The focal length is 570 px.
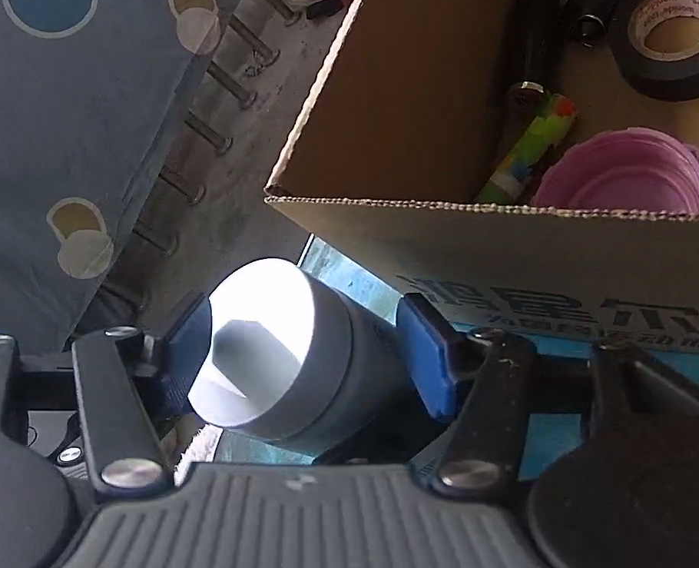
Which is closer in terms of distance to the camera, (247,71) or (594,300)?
(594,300)

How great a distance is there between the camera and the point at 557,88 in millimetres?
262

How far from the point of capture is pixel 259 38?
1523 mm

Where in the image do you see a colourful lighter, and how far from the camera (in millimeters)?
(528, 147), 244 millimeters

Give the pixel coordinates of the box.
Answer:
(586, 255)

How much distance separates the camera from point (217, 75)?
1.362 meters

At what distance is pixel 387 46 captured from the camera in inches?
7.73

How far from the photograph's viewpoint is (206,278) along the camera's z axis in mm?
1223

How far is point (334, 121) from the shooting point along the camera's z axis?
183mm

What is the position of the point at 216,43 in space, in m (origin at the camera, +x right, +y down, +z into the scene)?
(-0.332, -0.596, 1.314)

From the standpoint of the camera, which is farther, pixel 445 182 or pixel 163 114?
pixel 163 114

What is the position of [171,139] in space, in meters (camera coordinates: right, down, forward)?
(-0.416, -0.331, 1.265)

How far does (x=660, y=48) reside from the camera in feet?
0.737

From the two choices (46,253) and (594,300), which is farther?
(46,253)

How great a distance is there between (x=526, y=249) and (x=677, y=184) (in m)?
0.106

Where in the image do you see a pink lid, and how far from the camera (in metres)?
(624, 174), 0.216 metres

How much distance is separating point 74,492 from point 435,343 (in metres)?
0.069

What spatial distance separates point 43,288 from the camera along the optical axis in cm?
108.4

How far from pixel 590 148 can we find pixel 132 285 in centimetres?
122.2

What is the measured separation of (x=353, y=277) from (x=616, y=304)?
163 millimetres

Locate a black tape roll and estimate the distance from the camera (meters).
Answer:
(678, 40), 0.218 meters
